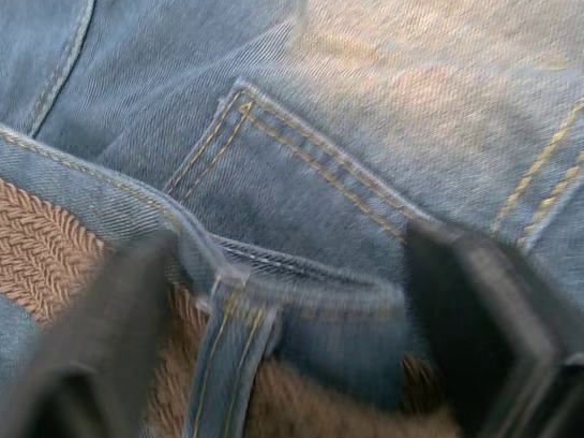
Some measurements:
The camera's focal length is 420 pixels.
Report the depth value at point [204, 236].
Close to 10.7 cm.
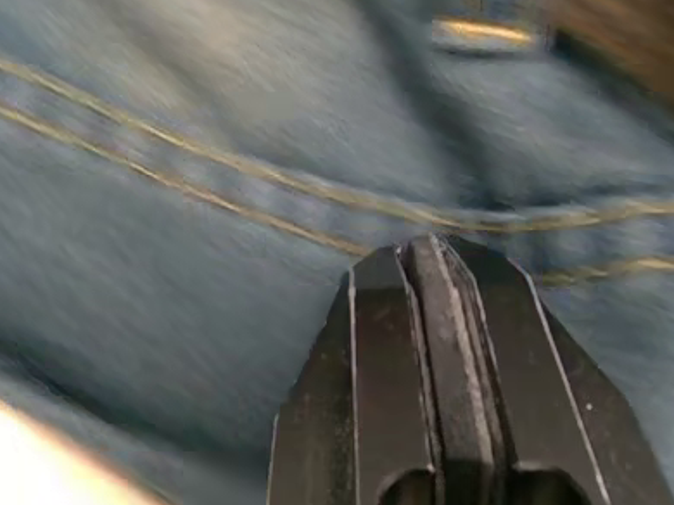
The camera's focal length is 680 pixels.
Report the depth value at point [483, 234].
Close to 9.5 cm.
